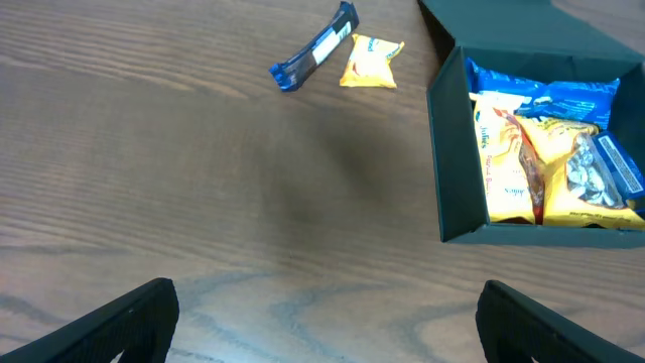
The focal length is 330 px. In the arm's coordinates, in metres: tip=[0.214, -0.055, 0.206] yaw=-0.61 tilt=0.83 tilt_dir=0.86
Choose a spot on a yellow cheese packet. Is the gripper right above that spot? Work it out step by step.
Yellow cheese packet: pixel (368, 72)
Going straight down, the gripper lands at: (298, 304)
Error right in the picture: about 0.069 m
Error up in the picture: about 0.242 m
Picture right, in the arm's axes = (cos(yaw), sin(yaw)) = (cos(-0.61), sin(-0.61)) = (0.820, -0.573)
Picture up, in the arm's axes = (-sin(yaw), cos(yaw)) = (0.573, 0.820)
Move = error right * picture right + error up * picture up = 0.069 * (0.820, -0.573) + 0.242 * (0.573, 0.820) = (0.195, 0.159) m
Target = tip + move = (0.214, -0.055) + (0.195, 0.159) = (0.409, 0.104) m
Distance to move = sqrt(0.195^2 + 0.159^2) = 0.252 m
Lined up (within 0.02 m)? 0.252 >= 0.02, so no
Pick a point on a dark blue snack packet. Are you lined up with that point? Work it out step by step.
Dark blue snack packet: pixel (289, 72)
Going straight down, the gripper lands at: (298, 304)
Error right in the picture: about -0.017 m
Error up in the picture: about 0.234 m
Picture right, in the arm's axes = (cos(yaw), sin(yaw)) = (cos(-0.61), sin(-0.61)) = (0.820, -0.573)
Picture up, in the arm's axes = (-sin(yaw), cos(yaw)) = (0.573, 0.820)
Move = error right * picture right + error up * picture up = -0.017 * (0.820, -0.573) + 0.234 * (0.573, 0.820) = (0.120, 0.202) m
Target = tip + move = (0.214, -0.055) + (0.120, 0.202) = (0.334, 0.147) m
Distance to move = sqrt(0.120^2 + 0.202^2) = 0.235 m
Lined up (within 0.02 m)? 0.235 >= 0.02, so no
